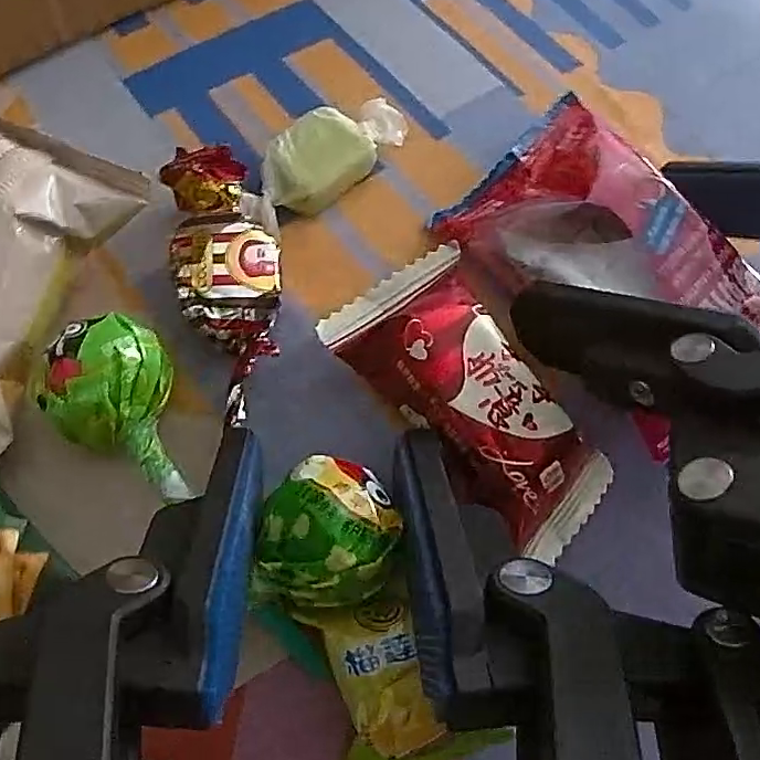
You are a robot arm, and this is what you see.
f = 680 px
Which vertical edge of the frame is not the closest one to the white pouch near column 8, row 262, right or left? Right
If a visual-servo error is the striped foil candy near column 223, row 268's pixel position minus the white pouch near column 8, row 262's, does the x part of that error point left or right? Right
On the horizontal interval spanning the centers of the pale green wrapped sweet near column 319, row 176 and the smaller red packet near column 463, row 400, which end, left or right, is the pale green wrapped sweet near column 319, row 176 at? Left
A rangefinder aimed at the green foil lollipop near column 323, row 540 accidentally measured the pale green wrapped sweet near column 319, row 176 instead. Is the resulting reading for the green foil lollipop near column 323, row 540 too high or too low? Too high
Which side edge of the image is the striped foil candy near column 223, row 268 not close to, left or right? Right
